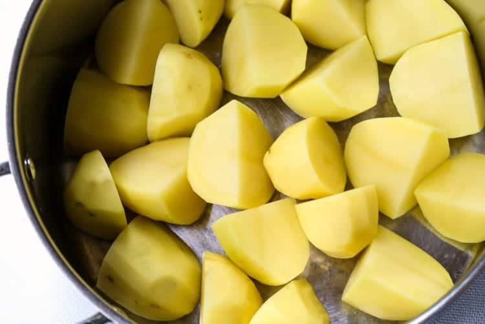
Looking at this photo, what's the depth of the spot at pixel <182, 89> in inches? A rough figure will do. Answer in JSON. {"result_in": 15}
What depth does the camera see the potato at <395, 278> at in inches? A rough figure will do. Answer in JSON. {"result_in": 15}
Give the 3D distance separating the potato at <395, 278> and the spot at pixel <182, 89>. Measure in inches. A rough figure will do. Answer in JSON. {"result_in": 5}
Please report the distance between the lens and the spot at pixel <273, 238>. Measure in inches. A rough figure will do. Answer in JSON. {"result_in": 15}
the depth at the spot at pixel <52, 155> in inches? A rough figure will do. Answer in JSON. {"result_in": 16}
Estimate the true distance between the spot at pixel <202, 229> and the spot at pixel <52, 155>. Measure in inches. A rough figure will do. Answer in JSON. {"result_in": 3}
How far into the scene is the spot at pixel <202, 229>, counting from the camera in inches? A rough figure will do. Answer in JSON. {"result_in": 16}
